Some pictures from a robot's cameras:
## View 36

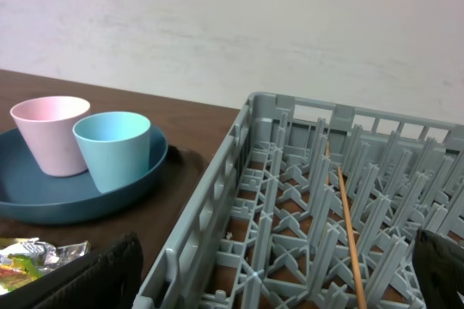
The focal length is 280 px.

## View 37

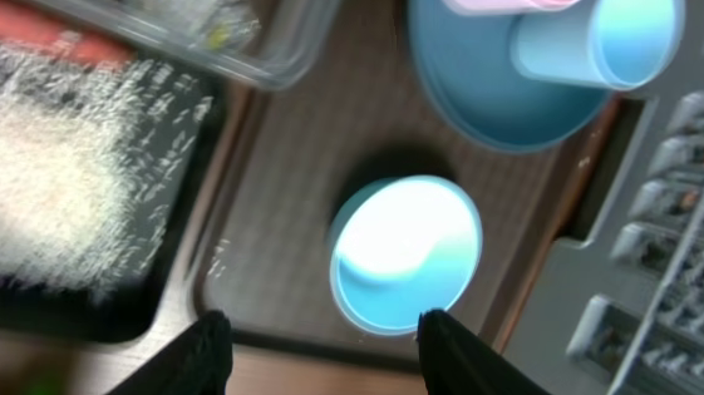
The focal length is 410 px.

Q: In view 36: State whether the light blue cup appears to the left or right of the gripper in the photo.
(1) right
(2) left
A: (2)
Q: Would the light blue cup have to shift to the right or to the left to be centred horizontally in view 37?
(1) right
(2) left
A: (2)
